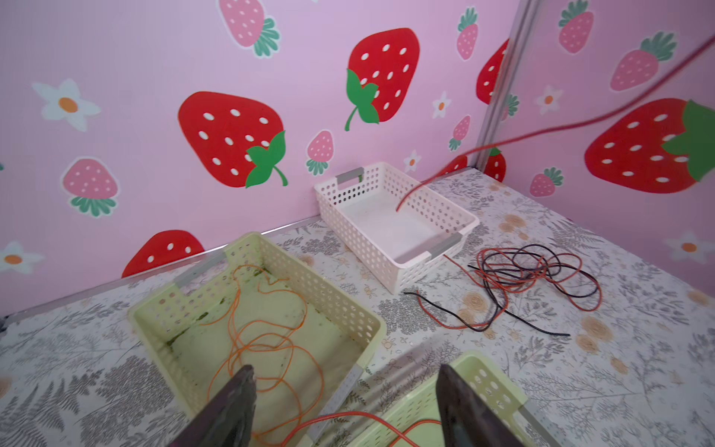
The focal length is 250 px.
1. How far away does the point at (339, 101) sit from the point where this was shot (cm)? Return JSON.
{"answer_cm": 52.3}
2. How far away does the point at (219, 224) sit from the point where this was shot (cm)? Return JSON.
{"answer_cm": 54.5}
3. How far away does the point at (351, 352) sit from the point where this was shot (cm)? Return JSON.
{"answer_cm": 37.5}
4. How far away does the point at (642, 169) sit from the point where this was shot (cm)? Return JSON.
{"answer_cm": 51.2}
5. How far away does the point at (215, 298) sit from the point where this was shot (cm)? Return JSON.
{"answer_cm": 43.1}
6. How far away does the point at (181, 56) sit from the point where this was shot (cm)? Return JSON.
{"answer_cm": 37.6}
